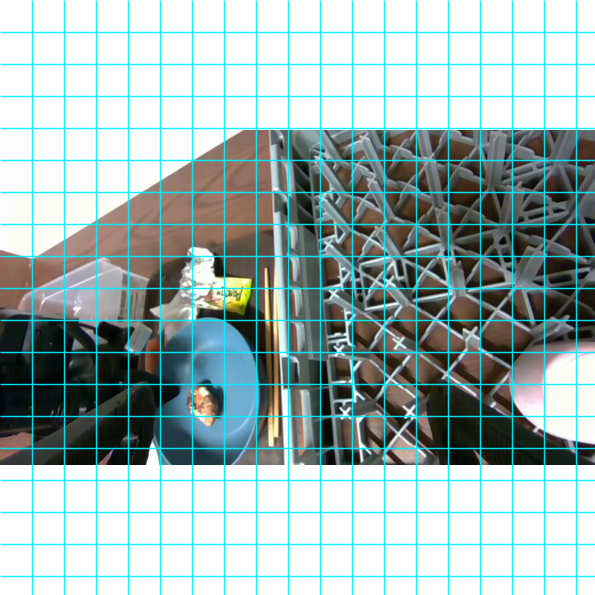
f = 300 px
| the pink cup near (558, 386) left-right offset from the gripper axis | 15.4cm to the right. |
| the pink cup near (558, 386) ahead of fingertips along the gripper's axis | 6.7cm. |
